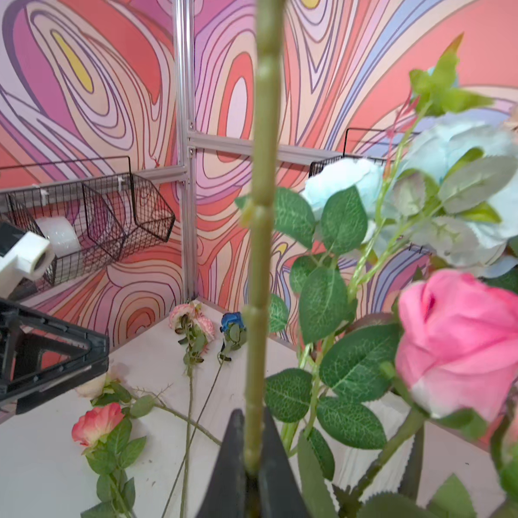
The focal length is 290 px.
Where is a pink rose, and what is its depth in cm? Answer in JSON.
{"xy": [469, 344], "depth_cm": 10.5}
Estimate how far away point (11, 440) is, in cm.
51.6
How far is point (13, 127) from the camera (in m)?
0.482
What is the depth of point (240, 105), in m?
0.686
